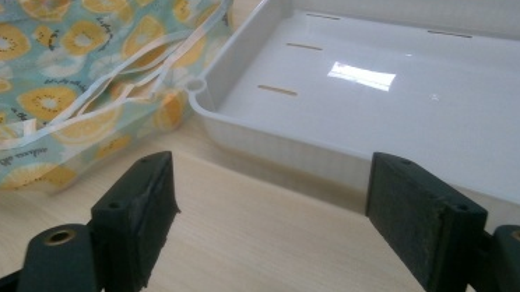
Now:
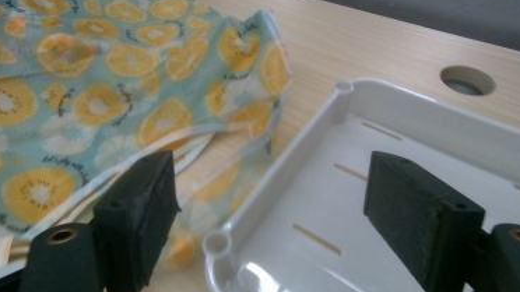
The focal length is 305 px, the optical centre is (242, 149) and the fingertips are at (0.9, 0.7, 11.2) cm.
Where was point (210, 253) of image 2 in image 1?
[191, 91]
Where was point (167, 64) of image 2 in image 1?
out of view
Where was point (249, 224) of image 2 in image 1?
[221, 81]
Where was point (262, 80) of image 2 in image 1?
out of view
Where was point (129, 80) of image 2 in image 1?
[105, 14]
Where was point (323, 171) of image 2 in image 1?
[279, 49]
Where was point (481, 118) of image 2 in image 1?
out of view
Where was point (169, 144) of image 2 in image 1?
[149, 52]
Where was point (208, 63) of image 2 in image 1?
out of view
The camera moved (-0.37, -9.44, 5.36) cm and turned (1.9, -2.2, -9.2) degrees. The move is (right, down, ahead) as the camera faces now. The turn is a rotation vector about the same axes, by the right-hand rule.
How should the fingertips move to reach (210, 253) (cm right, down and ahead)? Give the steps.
Match in image 1: (191, 91)
Lens distortion: small
With the camera's turn undone = (191, 91) rotated by (-1.9, 2.2, 9.2) degrees = (212, 95)
Parallax in y = 95 - 253 = -158 px
Pixels from centre = 95 - 149 = -54 px
Depth = (focal length * move down - pixels from centre * move ahead) / parallax = (305 * (-9.44) - (-54) * 5.36) / (-158) = (-2879.2 - (-289.44)) / (-158) = -2589.76 / (-158) = 16.4 cm
Right of the camera = (x - centre x) * depth / focal length = (210 - 242) * 16.4 / 305 = -1.7 cm
Down from the camera = (y - centre y) * depth / focal length = (253 - 149) * 16.4 / 305 = 5.6 cm
Offset = (right, down, depth) - fingertips = (-1.7, 5.6, 16.4) - (0.9, 0.7, 11.2) = (-2.6, 4.9, 5.2) cm
Is that point where the fingertips would close? no
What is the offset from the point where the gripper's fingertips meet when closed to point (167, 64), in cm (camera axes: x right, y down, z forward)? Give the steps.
Match in image 1: out of view, so can't triangulate
Estimated depth: about 30.0 cm
Right of the camera = (x - centre x) * depth / focal length = (167 - 242) * 30.0 / 305 = -7.4 cm
Down from the camera = (y - centre y) * depth / focal length = (64 - 149) * 30.0 / 305 = -8.4 cm
Offset = (right, down, depth) - fingertips = (-7.4, -8.4, 30.0) - (0.9, 0.7, 11.2) = (-8.3, -9.1, 18.8) cm
Is that point where the fingertips would close? no
